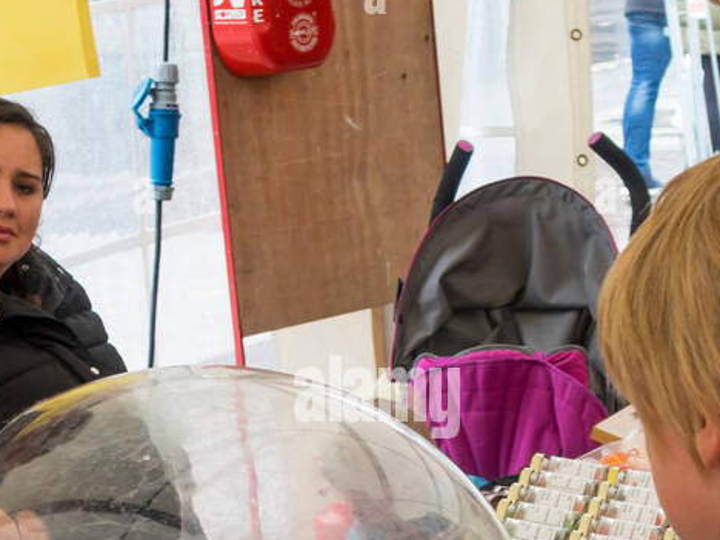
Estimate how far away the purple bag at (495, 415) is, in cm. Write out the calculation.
Edges: (411, 409), (606, 409)
Physical size ≈ 37.1 cm
Apparent size = 606 - 411 = 195 px
Focal length ≈ 1670 px
Depth = focal length * physical size / apparent size = 1670 * 37.1 / 195 = 317.7 cm
